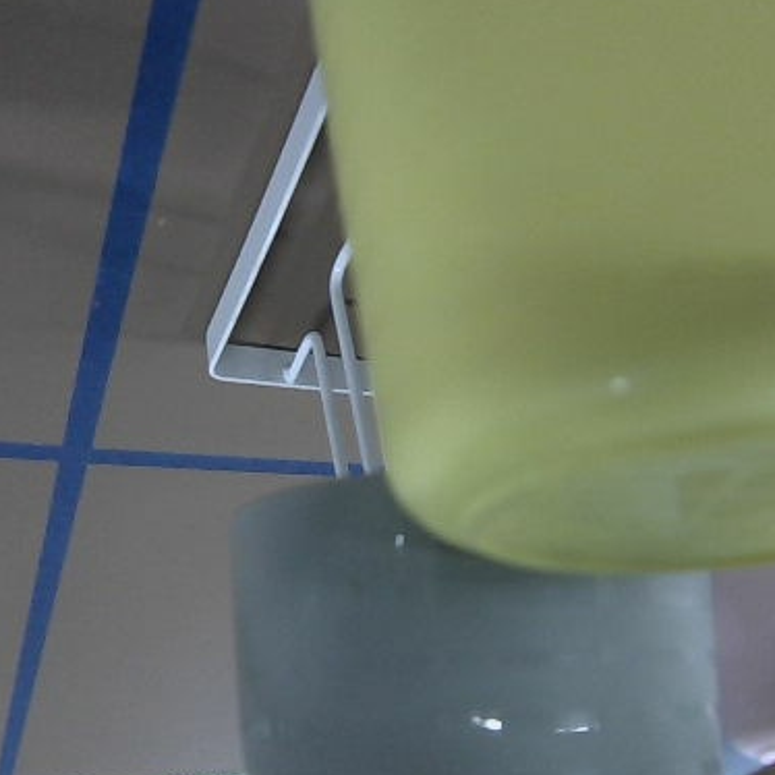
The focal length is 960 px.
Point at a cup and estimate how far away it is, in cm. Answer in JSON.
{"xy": [446, 701], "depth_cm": 10.6}
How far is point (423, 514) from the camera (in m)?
0.091
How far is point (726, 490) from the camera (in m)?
0.082
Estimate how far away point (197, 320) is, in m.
0.293
